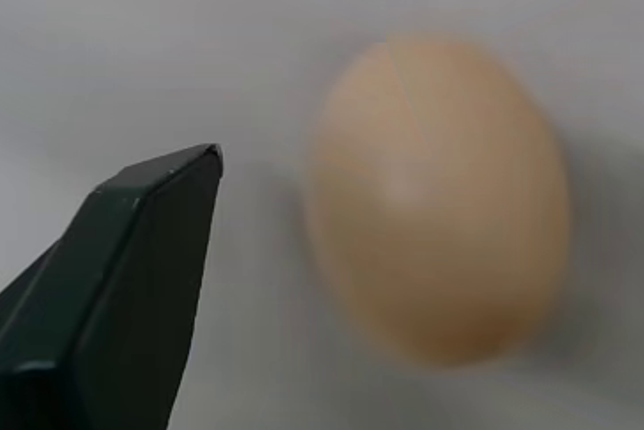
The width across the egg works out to 37 millimeters.
